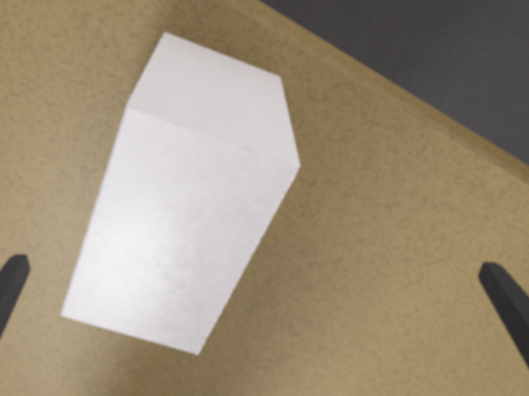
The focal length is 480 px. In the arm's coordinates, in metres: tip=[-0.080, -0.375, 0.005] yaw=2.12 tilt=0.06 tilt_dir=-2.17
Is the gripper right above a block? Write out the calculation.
Block: pixel (184, 196)
Going straight down, the gripper lands at: (251, 180)
Gap right in the image ≈ -0.016 m
Gap up in the image ≈ -0.005 m
Image right, in the arm's axes = (cos(yaw), sin(yaw)) = (cos(2.12), sin(2.12)) = (-0.522, 0.853)
Image up, in the arm's axes = (-sin(yaw), cos(yaw)) = (-0.853, -0.522)
Move = gap right × image right + gap up × image up = -0.016 × (-0.522, 0.853) + (-0.005) × (-0.853, -0.522) = (0.013, -0.011) m
Goal = tip + move = (-0.080, -0.375) + (0.013, -0.011) = (-0.067, -0.386) m
Length of the move = √(0.013² + (-0.011)²) = 0.017 m
Lined up (within 0.02 m)? 0.017 < 0.02, so yes
